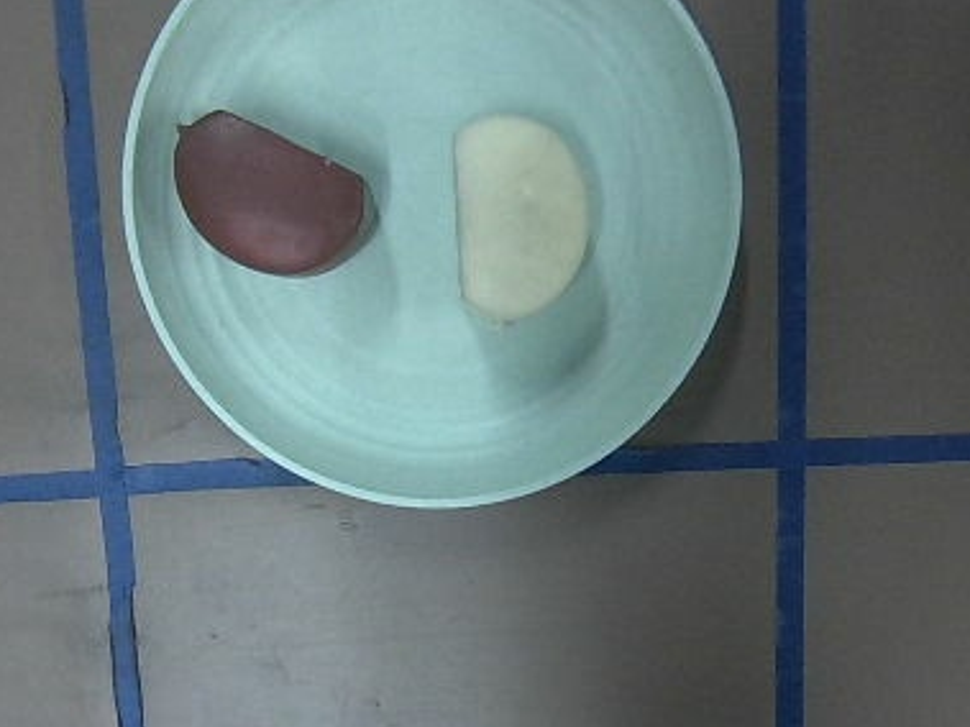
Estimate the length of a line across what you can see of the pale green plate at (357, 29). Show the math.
Actual span ≈ 19.9 cm
Edge pixels: (124, 207), (738, 207)
Apparent span = 738 - 124 = 614 px
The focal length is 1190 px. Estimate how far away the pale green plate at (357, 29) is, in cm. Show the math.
Distance from the camera = focal length · actual span / apparent span = 1190 · 19.9 / 614 = 38.6 cm
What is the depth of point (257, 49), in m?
0.391
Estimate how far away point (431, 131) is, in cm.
40.1
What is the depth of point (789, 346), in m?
0.418
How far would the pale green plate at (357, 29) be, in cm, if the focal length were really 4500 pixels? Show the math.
Distance from the camera = focal length · actual span / apparent span = 4500 · 19.9 / 614 = 145.8 cm
